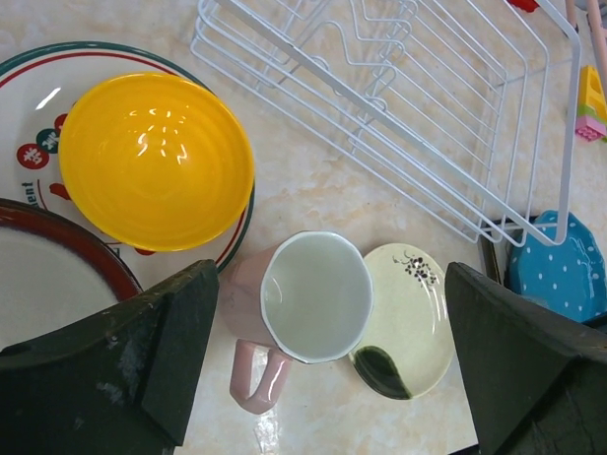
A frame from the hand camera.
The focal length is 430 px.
How wide is the cup, so I know how far to open the claw? 11.1 cm
What is the distance between the cup at pixel [296, 292] and the dish rack at pixel [406, 66], measured point to point? 32.9 cm
